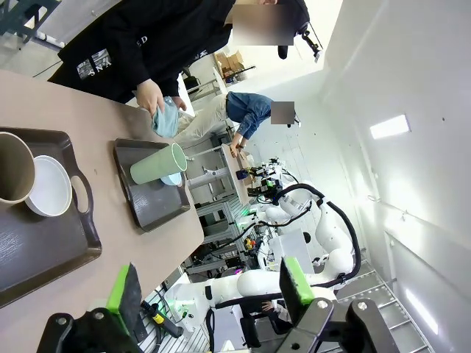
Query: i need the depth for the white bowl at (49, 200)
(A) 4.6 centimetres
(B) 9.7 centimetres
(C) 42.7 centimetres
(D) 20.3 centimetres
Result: C
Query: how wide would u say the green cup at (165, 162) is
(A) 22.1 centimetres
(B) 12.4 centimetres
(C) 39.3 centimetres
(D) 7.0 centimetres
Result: D
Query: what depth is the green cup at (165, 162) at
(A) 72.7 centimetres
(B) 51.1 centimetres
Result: A
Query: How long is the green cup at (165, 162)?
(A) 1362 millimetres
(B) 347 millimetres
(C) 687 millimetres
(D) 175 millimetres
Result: D
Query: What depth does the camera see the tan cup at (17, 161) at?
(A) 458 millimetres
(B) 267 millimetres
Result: B
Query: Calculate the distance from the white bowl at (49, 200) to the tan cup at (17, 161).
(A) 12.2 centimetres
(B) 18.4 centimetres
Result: B
